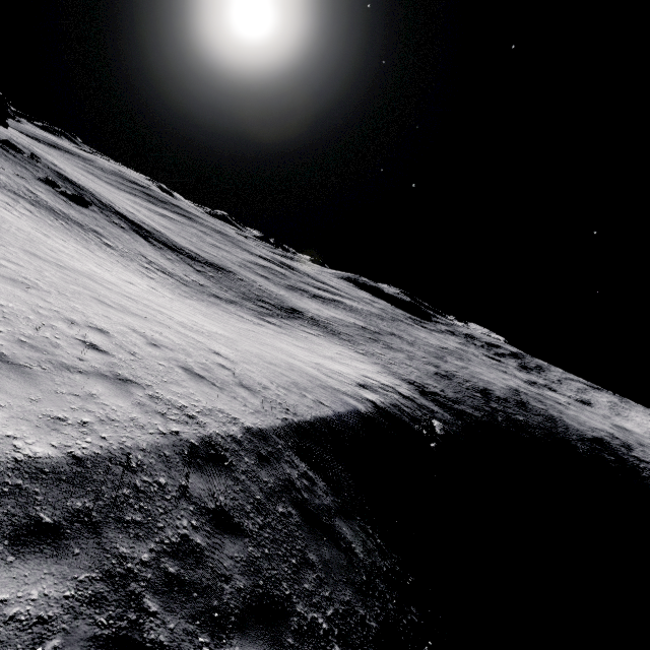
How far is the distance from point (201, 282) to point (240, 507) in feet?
115

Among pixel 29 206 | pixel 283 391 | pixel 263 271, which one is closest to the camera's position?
pixel 283 391

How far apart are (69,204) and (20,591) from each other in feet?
129

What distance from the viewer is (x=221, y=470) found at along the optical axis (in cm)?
552

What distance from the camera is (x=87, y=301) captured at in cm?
888

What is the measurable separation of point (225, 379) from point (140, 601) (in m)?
6.19

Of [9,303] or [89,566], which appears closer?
[89,566]

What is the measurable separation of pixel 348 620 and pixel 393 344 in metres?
53.8

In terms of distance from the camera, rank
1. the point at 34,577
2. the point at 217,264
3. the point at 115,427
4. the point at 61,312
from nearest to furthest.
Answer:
the point at 34,577
the point at 115,427
the point at 61,312
the point at 217,264

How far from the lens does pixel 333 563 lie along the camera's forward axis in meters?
6.31

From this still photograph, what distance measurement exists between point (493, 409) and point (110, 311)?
4775 cm

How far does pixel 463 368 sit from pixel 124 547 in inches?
2597

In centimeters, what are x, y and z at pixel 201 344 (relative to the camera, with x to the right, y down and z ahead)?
(-422, 68, 1110)

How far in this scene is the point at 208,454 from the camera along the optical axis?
5531mm

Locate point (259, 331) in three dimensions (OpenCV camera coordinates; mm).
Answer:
(-5508, 555, 27328)

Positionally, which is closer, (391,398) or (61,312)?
(61,312)

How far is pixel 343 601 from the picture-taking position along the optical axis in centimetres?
576

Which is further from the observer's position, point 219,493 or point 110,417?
point 219,493

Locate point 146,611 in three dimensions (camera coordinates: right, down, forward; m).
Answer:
(-1.75, 2.82, 3.20)

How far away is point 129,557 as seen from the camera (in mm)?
3428

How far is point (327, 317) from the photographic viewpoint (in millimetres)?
55406

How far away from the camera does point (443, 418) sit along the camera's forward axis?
30781mm

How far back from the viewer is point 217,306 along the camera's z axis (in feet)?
99.0
